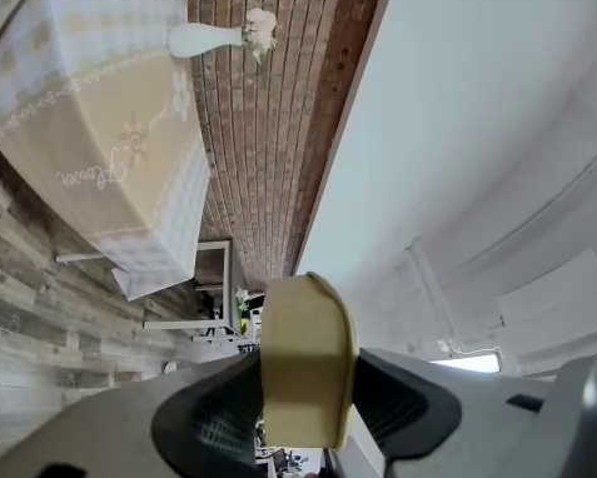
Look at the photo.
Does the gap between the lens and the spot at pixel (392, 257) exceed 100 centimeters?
yes
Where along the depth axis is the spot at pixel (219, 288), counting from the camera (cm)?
about 261.8 centimeters
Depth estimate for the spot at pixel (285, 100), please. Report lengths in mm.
about 862 millimeters
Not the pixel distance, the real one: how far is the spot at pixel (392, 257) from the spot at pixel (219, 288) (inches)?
about 98.9 inches
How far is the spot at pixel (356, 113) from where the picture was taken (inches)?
about 32.7 inches
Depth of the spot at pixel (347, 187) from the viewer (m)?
about 1.249 meters
